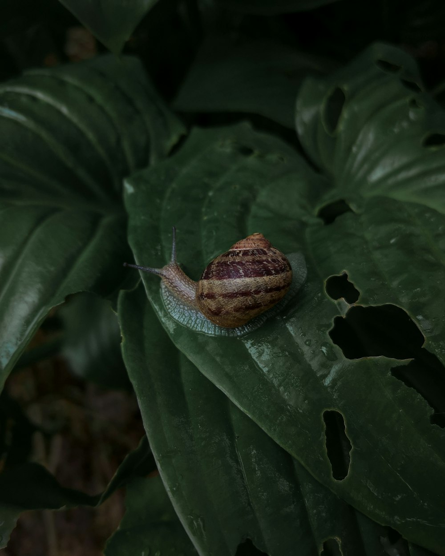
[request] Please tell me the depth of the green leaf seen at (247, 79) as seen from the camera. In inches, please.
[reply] ~10.2 inches
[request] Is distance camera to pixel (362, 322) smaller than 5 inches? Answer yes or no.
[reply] no
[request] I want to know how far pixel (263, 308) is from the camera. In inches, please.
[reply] ~6.6 inches
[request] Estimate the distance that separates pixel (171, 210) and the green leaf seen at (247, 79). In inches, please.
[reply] ~3.8 inches
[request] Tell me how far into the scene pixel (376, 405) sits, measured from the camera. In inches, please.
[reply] ~5.8 inches
